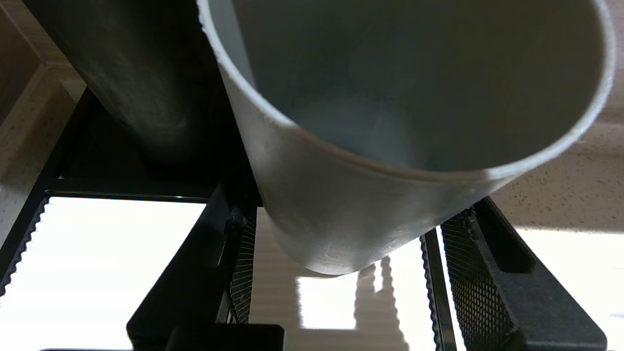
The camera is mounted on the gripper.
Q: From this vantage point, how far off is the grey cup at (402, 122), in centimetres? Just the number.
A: 12.7
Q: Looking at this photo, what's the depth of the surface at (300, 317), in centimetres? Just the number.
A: 15.4
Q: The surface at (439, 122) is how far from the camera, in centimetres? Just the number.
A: 11.0
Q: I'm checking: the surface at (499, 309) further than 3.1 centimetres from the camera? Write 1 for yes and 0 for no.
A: 1
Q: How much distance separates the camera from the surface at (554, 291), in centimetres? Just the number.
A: 7.6
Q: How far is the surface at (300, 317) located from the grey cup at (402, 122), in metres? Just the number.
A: 0.097
